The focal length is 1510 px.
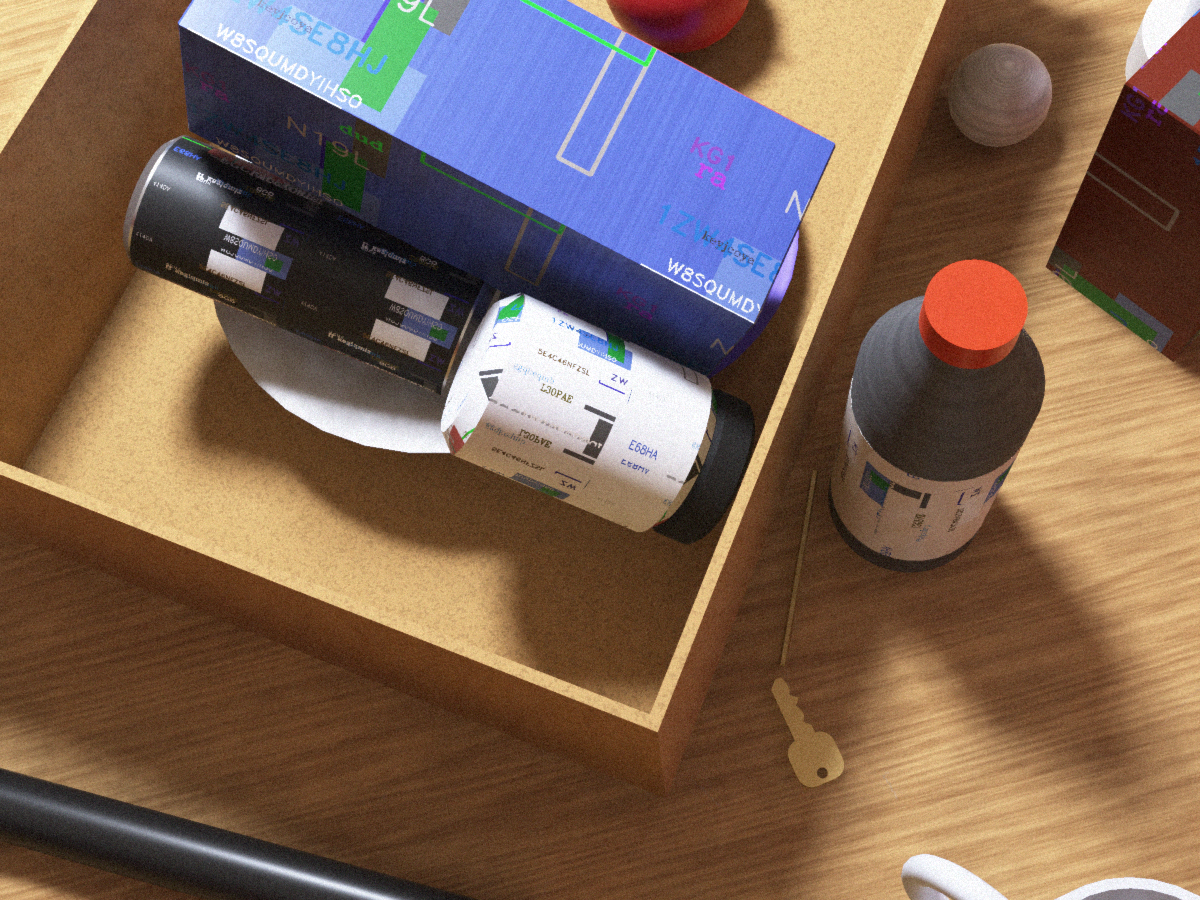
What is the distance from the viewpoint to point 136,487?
0.617 meters

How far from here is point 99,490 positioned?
0.618 metres

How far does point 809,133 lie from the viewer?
1.692 ft

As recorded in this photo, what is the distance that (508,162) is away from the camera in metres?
0.489

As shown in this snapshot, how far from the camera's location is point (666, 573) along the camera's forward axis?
1.933 feet

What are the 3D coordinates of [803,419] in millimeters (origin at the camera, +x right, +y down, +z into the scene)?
(77, -12, 571)

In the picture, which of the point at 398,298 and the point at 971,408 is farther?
the point at 398,298

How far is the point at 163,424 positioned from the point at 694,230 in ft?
0.843

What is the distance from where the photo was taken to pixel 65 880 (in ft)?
1.843

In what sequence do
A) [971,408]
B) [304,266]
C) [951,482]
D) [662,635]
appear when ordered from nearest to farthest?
[971,408] < [951,482] < [304,266] < [662,635]

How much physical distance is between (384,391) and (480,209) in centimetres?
11.2

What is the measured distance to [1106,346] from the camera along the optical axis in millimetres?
617

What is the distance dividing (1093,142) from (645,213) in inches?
10.29

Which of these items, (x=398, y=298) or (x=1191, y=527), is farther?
(x=1191, y=527)

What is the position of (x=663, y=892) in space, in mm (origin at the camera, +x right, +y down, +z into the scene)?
(23, 160, 547)

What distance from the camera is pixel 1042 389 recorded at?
19.12 inches

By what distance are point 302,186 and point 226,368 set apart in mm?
118
